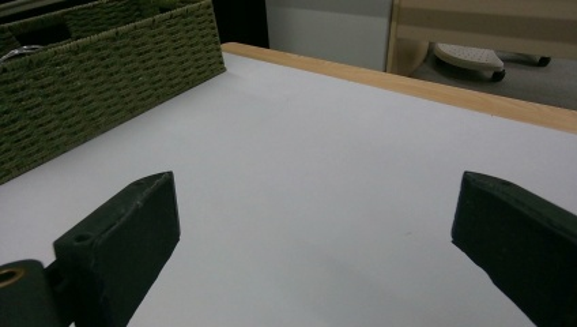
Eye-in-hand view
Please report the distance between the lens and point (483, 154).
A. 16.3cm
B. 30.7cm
B.
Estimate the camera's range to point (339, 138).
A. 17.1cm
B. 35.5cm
B.
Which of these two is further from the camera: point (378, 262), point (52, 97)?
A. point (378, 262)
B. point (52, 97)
B.
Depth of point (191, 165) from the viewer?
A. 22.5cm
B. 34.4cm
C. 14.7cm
B.
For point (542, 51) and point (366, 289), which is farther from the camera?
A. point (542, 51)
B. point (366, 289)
A.
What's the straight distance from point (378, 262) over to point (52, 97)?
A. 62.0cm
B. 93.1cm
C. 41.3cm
C.
